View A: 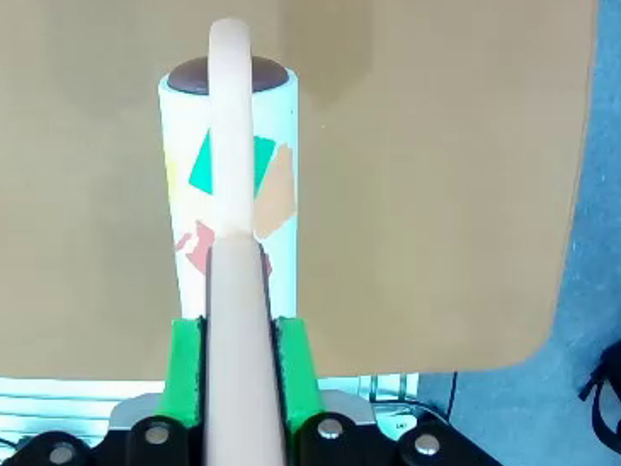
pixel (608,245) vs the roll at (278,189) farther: pixel (608,245)
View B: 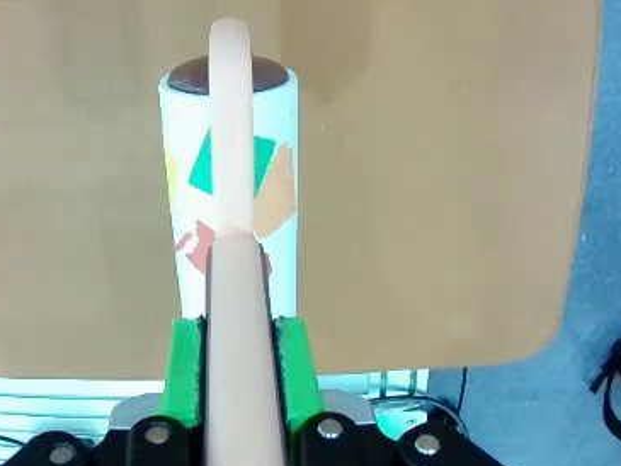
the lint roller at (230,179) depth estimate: 16.8 centimetres
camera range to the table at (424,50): 34.3 centimetres
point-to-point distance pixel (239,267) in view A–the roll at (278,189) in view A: 5.4 centimetres
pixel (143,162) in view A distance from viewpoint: 37.3 centimetres
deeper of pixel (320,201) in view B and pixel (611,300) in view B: pixel (611,300) in view B
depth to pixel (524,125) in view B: 36.9 centimetres
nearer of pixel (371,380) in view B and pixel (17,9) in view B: pixel (17,9) in view B
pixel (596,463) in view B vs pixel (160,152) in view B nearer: pixel (160,152) in view B
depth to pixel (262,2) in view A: 32.6 centimetres
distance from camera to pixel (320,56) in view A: 34.4 centimetres
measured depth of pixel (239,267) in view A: 15.5 centimetres
